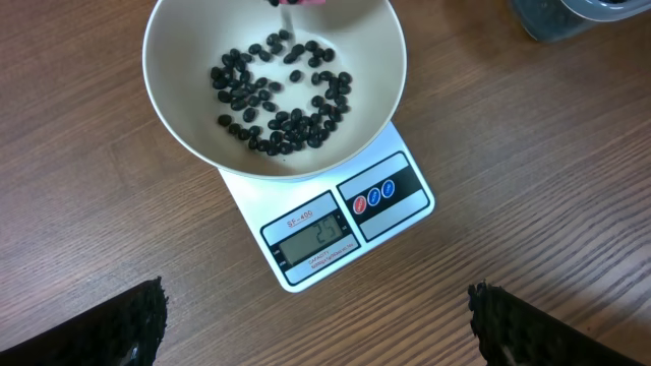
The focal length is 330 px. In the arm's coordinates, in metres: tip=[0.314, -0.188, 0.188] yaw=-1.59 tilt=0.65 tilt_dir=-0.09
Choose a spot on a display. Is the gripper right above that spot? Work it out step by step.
Display: pixel (321, 233)
Where the gripper would land: (312, 265)
Gap right in the picture ≈ 0.007 m
Gap up in the picture ≈ 0.026 m
Picture right, in the arm's axes = (cos(yaw), sin(yaw)) = (cos(-1.59), sin(-1.59)) = (-0.019, -1.000)
Picture up, in the arm's axes = (-sin(yaw), cos(yaw)) = (1.000, -0.019)
Move = gap right · picture right + gap up · picture up = 0.007 · (-0.019, -1.000) + 0.026 · (1.000, -0.019) = (0.026, -0.007) m
Goal = tip + move = (0.314, -0.188) + (0.026, -0.007) = (0.340, -0.195) m
Distance to move = √(0.026² + (-0.007)²) = 0.027 m
Lined up (within 0.02 m)? 0.027 ≥ 0.02, so no
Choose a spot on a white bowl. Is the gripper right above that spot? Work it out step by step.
White bowl: pixel (197, 28)
Where the gripper would land: (312, 265)
Gap right in the picture ≈ -0.090 m
Gap up in the picture ≈ 0.174 m
Picture right, in the arm's axes = (cos(yaw), sin(yaw)) = (cos(-1.59), sin(-1.59)) = (-0.019, -1.000)
Picture up, in the arm's axes = (-sin(yaw), cos(yaw)) = (1.000, -0.019)
Move = gap right · picture right + gap up · picture up = -0.090 · (-0.019, -1.000) + 0.174 · (1.000, -0.019) = (0.176, 0.087) m
Goal = tip + move = (0.314, -0.188) + (0.176, 0.087) = (0.490, -0.101) m
Distance to move = √(0.176² + 0.087²) = 0.196 m
Lined up (within 0.02 m)? 0.196 ≥ 0.02, so no
